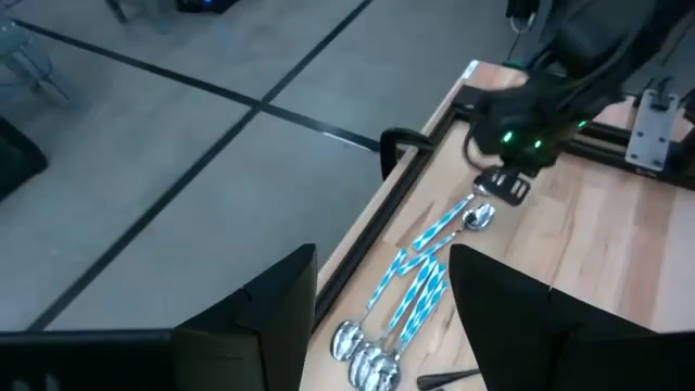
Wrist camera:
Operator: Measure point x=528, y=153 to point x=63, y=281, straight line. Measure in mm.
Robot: 1959 millimeters
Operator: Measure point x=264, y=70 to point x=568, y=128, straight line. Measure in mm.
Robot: 2269 millimeters
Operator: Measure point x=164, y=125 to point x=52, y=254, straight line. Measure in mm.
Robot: 906 millimeters
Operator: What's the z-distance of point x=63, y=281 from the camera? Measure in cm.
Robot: 158.4 centimeters
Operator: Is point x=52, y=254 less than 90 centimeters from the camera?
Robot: No
